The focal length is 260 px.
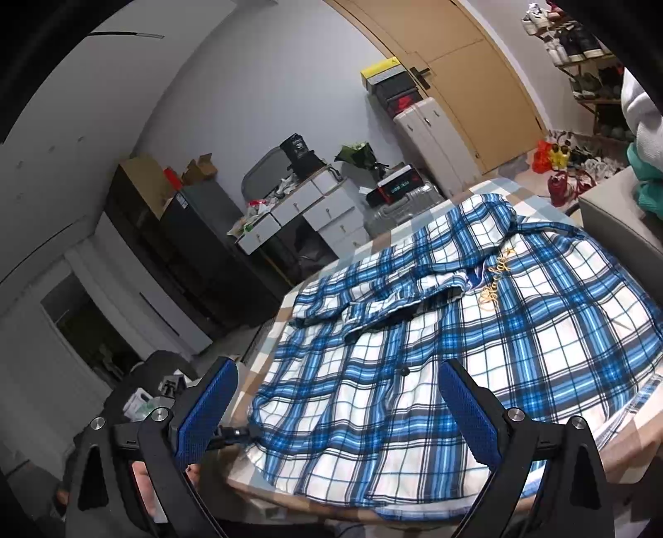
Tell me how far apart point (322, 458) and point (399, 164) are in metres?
1.912

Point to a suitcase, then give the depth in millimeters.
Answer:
(397, 211), 1307 millimeters

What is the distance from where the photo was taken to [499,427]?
61 mm

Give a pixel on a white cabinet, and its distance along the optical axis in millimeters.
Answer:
(435, 145), 1228 millimeters

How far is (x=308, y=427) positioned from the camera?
0.936ft

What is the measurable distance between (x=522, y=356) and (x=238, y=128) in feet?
7.446

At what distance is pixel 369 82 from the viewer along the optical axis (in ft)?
3.823

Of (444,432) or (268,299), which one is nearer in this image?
(444,432)

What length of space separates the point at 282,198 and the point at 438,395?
164.8 centimetres

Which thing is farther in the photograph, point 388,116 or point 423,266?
point 388,116

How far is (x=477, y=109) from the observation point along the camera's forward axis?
53.25 inches

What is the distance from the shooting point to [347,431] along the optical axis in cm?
24.4

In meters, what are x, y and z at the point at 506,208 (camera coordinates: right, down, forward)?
(0.251, -0.119, 0.323)

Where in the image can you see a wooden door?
(468, 70)

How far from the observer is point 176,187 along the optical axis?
5.999 ft

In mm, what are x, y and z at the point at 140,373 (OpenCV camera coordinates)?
(-1311, 565, 1235)

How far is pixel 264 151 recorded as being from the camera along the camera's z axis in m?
1.805

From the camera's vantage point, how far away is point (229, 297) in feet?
6.923

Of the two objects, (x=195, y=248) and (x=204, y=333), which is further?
(x=204, y=333)

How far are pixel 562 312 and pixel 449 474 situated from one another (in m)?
0.183
